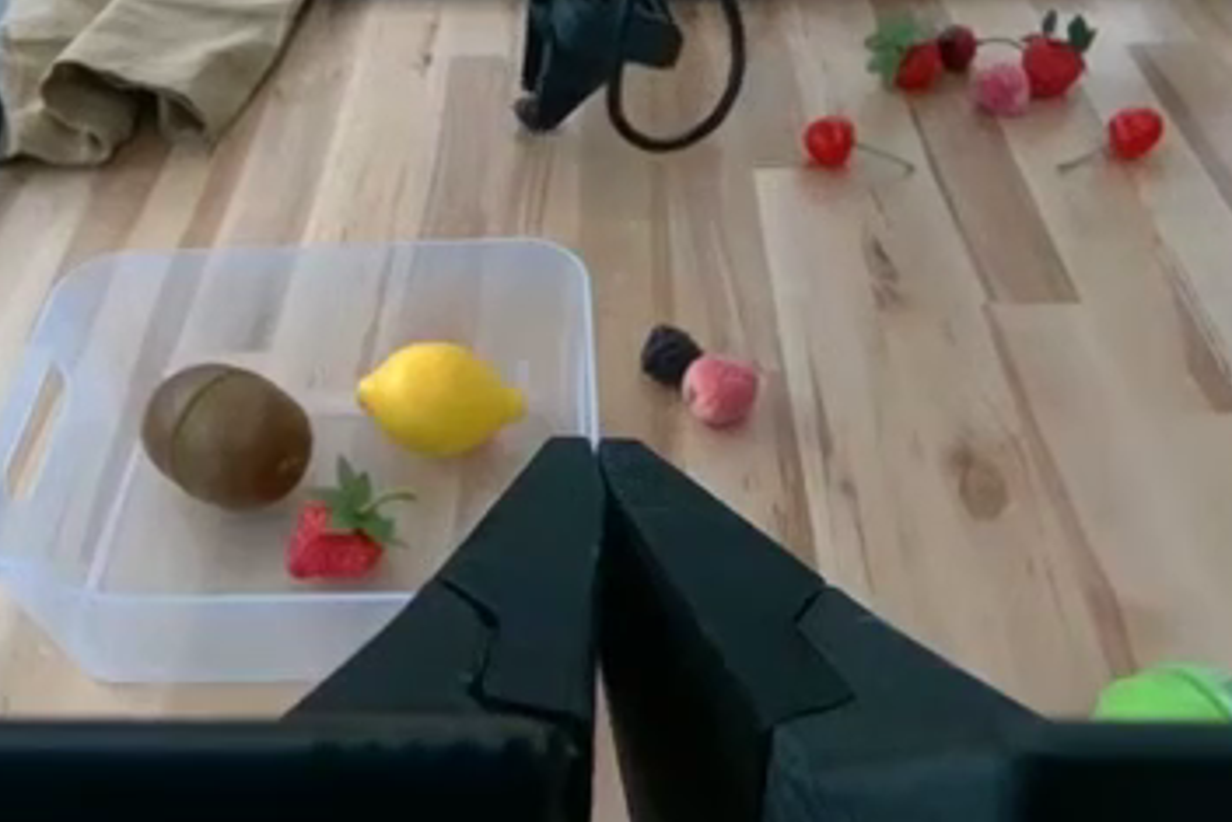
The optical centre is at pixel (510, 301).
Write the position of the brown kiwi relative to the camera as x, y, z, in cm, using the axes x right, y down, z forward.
[-10.0, 4.7, 40.5]
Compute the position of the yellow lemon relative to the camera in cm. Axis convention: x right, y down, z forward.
[-2.5, 3.5, 42.7]
